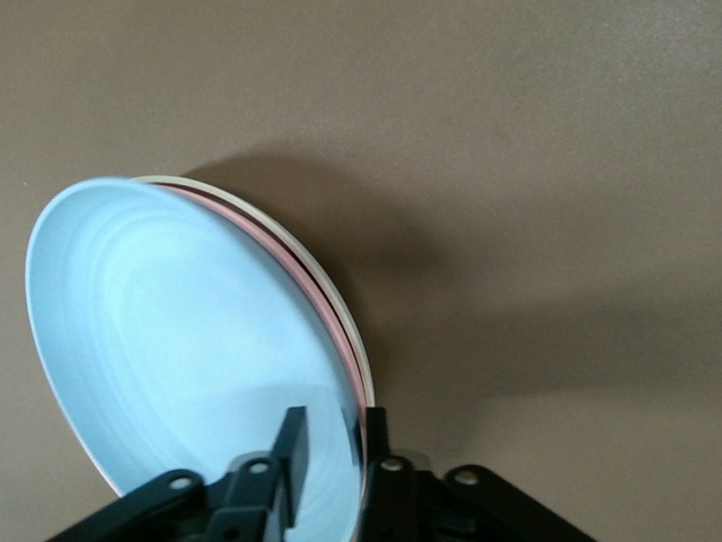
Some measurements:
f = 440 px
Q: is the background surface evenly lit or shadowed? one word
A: Shadowed
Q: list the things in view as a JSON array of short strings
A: ["light blue plate", "pink plate", "cream plate", "black gripper", "plain beige-brown surface"]
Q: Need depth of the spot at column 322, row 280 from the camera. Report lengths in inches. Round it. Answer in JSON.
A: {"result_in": 7}
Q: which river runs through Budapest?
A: The Danube
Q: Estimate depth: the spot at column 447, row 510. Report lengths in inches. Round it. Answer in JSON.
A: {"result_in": 4}
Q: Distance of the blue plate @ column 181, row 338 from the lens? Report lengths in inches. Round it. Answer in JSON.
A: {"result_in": 8}
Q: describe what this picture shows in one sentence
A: A black gripper is at a stack of light blue, pink and cream plates tilted against a plain beige-brown background, with a dark shadow to the right.
